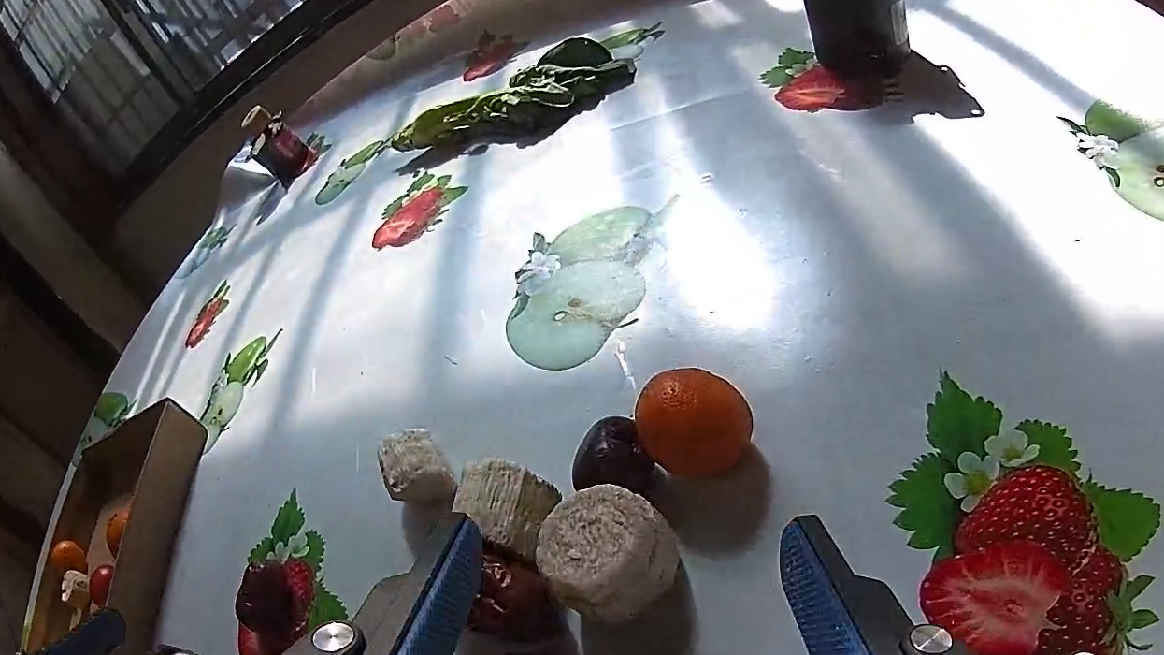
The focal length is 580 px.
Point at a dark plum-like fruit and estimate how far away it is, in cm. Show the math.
Position in the image: (610, 454)
Edges: (577, 450), (652, 458)
Apparent size = √((652 - 577)² + (458 - 450)²) = 75 px
Real size ≈ 2.1 cm
Distance = focal length × real size / apparent size = 580 × 2.1 / 75 = 16.2 cm
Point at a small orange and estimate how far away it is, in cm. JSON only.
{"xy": [692, 421], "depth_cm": 14.9}
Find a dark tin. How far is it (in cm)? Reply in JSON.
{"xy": [854, 6], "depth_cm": 23.1}
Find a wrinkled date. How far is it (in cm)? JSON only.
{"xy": [505, 596], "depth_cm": 13.7}
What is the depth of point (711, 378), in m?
0.15
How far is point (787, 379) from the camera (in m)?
0.17
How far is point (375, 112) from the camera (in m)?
0.55
